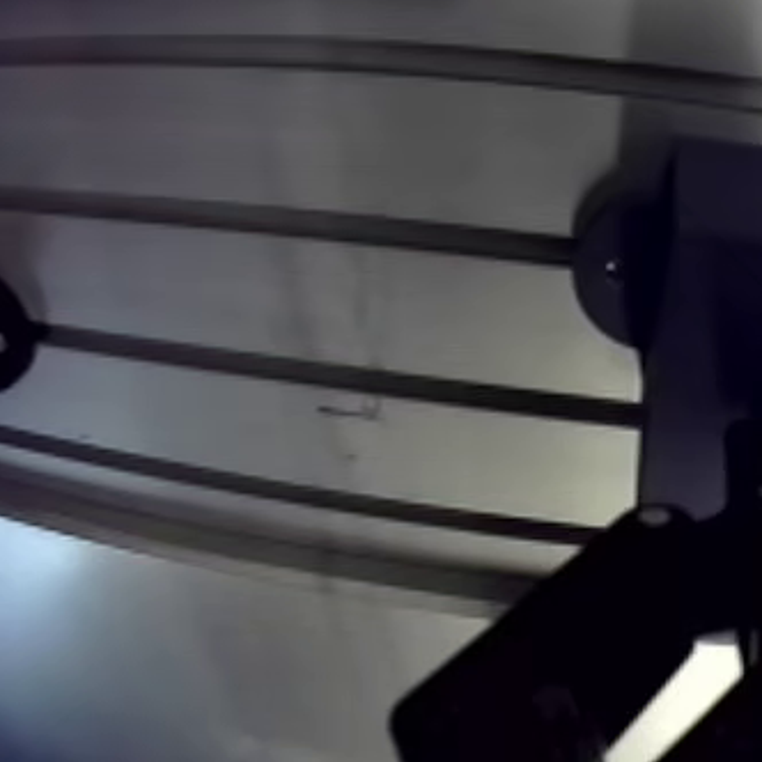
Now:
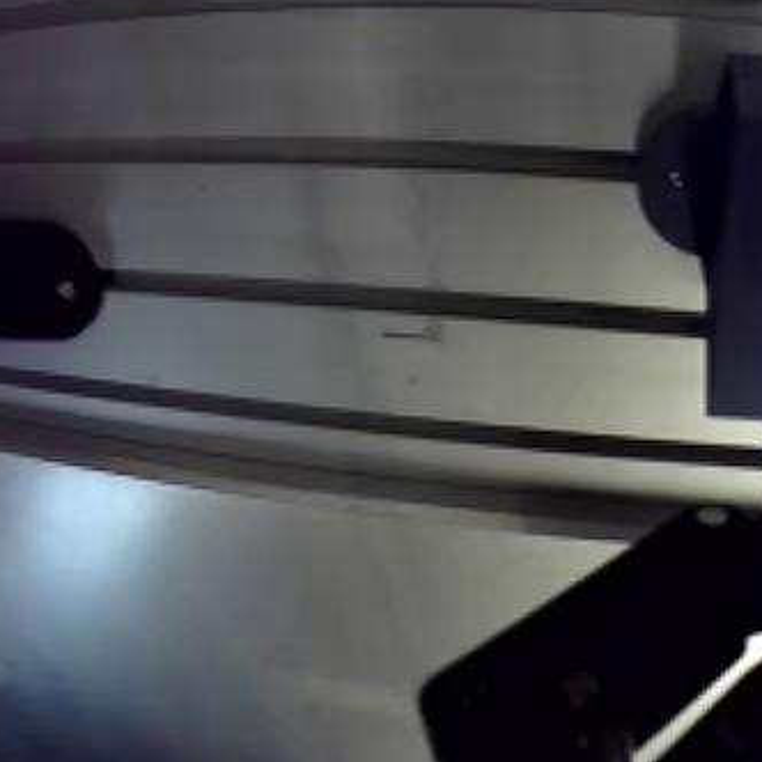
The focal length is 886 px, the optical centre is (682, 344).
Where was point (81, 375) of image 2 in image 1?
[12, 426]
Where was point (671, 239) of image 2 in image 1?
[607, 330]
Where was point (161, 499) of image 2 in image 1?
[94, 557]
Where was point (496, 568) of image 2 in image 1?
[431, 646]
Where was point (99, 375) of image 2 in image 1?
[31, 428]
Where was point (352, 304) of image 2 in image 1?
[287, 376]
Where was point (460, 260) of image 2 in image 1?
[397, 339]
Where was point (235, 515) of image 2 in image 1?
[167, 578]
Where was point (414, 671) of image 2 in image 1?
[348, 739]
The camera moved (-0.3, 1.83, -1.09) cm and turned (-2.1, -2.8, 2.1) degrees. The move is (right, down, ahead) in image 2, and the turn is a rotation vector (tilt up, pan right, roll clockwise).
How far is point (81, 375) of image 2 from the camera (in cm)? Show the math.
In image 1: (12, 426)
Lens distortion: too large to triangulate
Estimated depth: about 29.4 cm
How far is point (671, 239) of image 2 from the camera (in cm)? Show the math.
In image 1: (607, 330)
Lens distortion: small
With the camera's turn undone = (607, 330) rotated by (2.1, 2.8, -2.1) degrees = (649, 300)
Shift in y = 300 - 239 = 61 px
Pixels from centre = 300 - 344 = -44 px
Depth = (focal length * move down - pixels from centre * move ahead) / shift = (886 * 1.83 - (-44) * (-1.09)) / 61 = (1621.38 - 47.96) / 61 = 1573.42 / 61 = 25.8 cm
